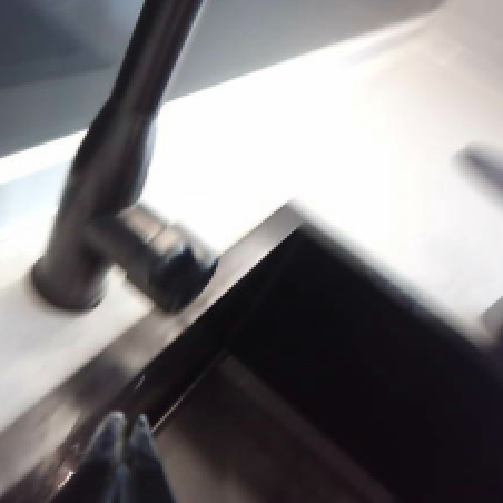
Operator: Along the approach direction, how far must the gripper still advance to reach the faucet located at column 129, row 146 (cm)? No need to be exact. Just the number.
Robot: 17
